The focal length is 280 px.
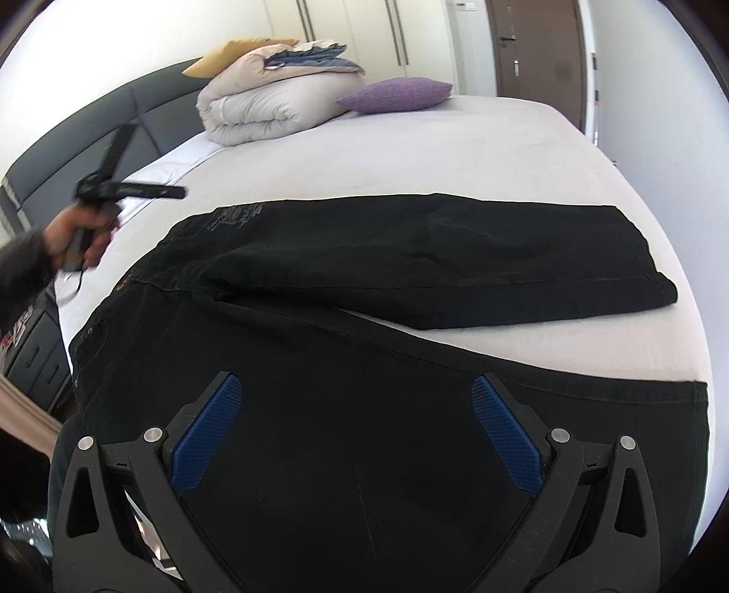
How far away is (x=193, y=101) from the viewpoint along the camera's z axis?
121.0cm

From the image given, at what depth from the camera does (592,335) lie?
16.4cm

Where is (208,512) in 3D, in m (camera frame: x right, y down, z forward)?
(-0.114, 0.165, 0.144)

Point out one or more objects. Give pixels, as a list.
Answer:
- rolled duvet (274, 110)
- purple cushion (397, 94)

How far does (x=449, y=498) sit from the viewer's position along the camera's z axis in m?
0.131

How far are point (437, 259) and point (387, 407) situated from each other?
13.7cm

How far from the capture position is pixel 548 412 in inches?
5.61

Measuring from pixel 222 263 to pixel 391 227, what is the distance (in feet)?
0.640

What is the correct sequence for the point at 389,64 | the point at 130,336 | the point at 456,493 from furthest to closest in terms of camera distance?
1. the point at 389,64
2. the point at 130,336
3. the point at 456,493

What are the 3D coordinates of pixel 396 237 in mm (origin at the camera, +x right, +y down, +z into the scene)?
(40, -60, 284)

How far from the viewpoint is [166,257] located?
390 mm

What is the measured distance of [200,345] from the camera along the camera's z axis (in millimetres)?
256

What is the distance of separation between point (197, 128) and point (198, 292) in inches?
64.65

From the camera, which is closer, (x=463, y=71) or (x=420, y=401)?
(x=420, y=401)

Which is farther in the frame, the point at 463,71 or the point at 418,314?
the point at 463,71

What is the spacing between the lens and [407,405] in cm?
17.9

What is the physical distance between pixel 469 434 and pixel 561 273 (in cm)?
16.0

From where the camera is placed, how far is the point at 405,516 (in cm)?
13.1
